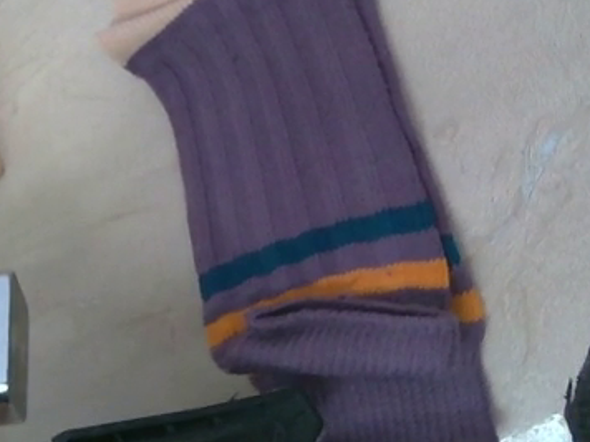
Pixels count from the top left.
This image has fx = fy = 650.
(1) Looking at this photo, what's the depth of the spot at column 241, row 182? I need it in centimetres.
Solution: 24.4 centimetres
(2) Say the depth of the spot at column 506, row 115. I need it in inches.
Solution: 8.6 inches
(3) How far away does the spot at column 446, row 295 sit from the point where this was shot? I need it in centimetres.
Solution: 21.8 centimetres
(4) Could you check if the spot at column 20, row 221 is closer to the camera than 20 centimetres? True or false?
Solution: false
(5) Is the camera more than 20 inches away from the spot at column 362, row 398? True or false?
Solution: false
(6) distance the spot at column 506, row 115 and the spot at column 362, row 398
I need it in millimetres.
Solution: 108 millimetres
